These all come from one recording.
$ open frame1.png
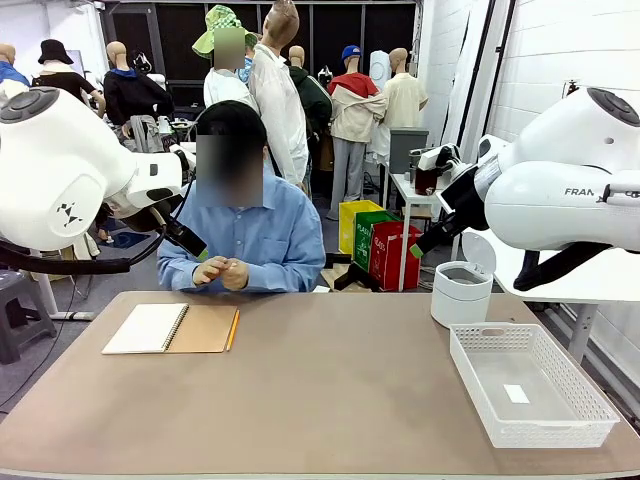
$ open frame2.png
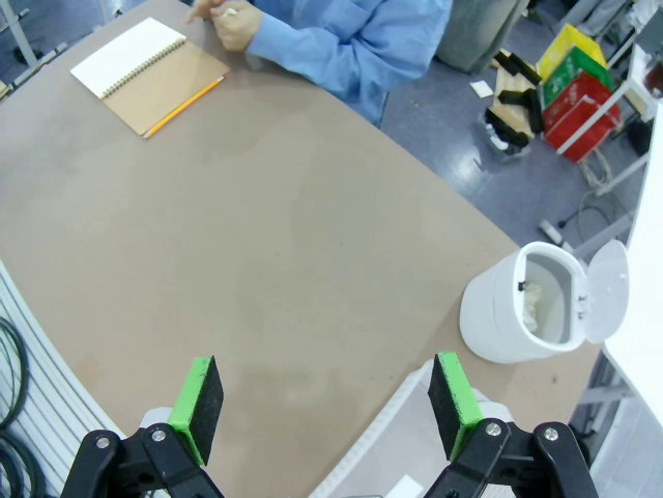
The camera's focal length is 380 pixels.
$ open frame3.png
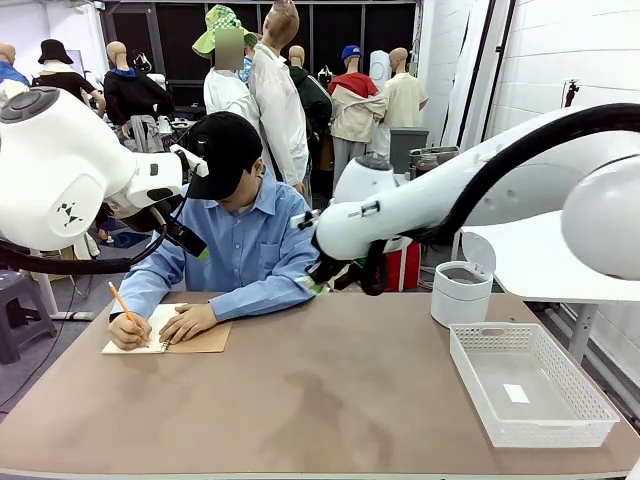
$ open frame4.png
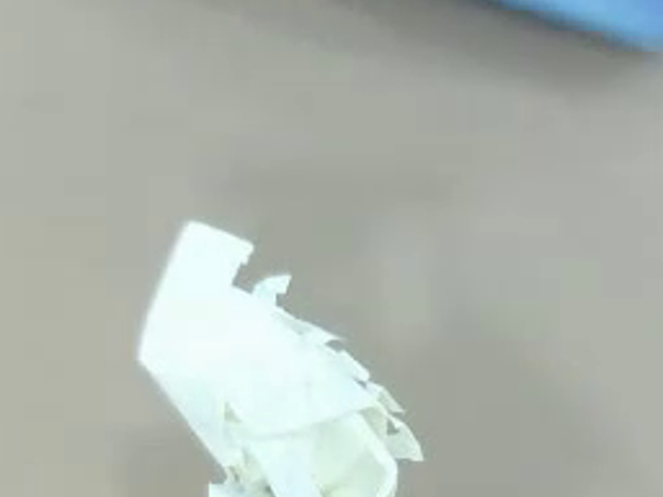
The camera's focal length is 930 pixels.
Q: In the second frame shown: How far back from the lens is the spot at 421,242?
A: about 54.7 centimetres
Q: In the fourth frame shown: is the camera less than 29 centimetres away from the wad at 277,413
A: yes
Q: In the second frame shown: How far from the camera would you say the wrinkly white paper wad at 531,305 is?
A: about 44.2 centimetres
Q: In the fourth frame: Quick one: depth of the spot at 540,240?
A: about 30.2 centimetres
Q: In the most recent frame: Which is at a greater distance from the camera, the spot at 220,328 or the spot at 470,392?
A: the spot at 470,392
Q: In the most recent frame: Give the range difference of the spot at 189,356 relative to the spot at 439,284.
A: about -17.3 centimetres
